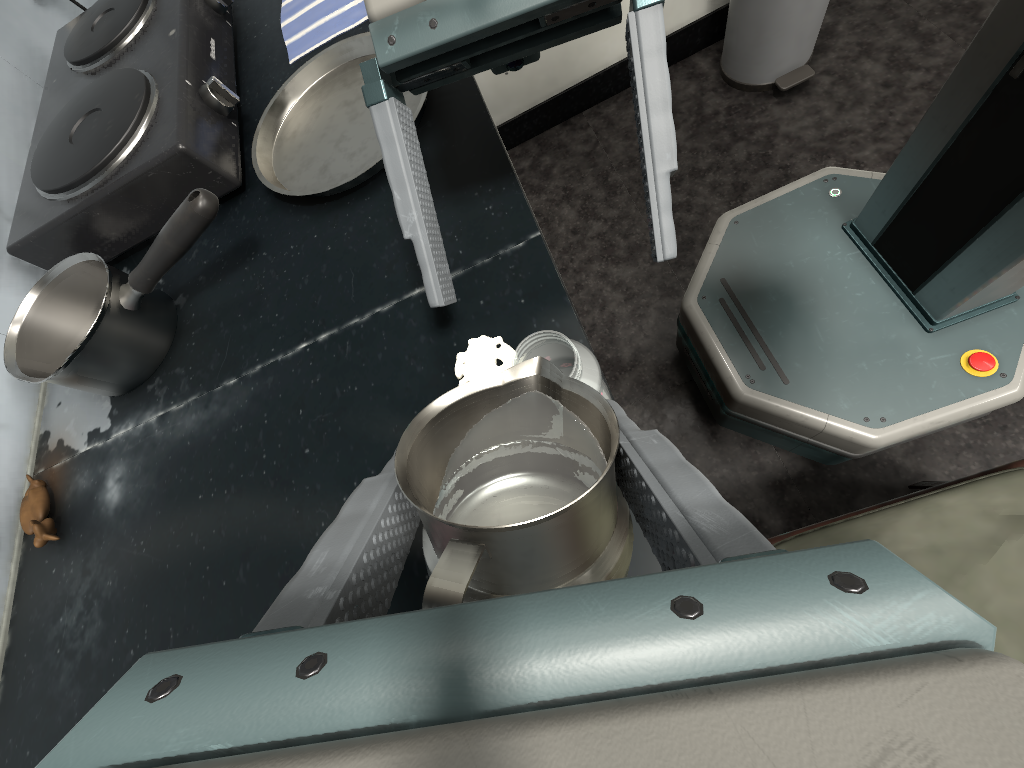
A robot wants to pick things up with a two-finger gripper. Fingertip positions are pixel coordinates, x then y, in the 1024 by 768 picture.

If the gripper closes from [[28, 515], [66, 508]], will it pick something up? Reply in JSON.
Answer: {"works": true}

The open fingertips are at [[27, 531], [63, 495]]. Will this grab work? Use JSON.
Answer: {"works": true}

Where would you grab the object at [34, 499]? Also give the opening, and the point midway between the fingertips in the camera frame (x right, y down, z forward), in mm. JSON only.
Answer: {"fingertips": [[25, 549], [67, 481]], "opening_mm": 71, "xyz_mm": [-465, 131, 428]}

